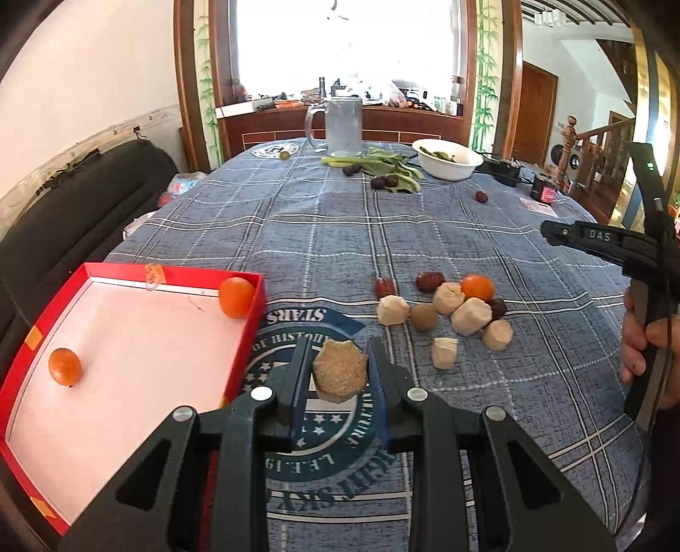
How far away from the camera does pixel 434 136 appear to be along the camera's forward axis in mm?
1012

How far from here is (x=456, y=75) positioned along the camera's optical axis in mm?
887

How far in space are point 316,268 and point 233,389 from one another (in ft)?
0.486

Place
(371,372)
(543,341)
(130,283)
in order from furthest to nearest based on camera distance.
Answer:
(130,283)
(543,341)
(371,372)

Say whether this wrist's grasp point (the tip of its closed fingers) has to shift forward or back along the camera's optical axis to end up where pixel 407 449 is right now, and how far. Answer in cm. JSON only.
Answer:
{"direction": "back", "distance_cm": 6.6}

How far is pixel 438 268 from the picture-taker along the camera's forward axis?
25.9 cm

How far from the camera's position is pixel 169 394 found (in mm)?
146

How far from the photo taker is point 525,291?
0.230 meters

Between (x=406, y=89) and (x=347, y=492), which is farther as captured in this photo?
(x=406, y=89)

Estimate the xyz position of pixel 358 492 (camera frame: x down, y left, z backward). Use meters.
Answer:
(0.120, -0.012, -0.111)

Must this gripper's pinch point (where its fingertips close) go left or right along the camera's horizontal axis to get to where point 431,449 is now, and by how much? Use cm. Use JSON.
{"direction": "right", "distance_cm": 2.4}

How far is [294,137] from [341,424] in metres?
1.240

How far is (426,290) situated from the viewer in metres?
0.229

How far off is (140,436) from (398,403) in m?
0.173

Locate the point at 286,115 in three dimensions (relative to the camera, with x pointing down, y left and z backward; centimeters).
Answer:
(-76.1, 23.5, -102.2)

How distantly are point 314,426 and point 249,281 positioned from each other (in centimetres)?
12.8

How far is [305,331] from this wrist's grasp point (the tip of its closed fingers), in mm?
76

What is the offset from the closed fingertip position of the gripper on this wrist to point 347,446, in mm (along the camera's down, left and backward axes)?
(65, -6, -3)

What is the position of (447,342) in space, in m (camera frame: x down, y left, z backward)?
(0.044, -0.077, -0.168)

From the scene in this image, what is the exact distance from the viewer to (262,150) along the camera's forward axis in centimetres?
60.5

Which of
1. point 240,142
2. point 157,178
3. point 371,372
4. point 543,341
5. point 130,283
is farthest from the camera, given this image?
point 240,142

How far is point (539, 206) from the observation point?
1.325 feet

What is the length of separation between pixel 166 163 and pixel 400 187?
120.2 centimetres

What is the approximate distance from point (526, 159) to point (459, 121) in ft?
12.061

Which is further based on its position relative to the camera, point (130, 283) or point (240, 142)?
point (240, 142)

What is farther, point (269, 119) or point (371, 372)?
point (269, 119)

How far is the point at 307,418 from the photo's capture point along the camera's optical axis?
0.489 ft
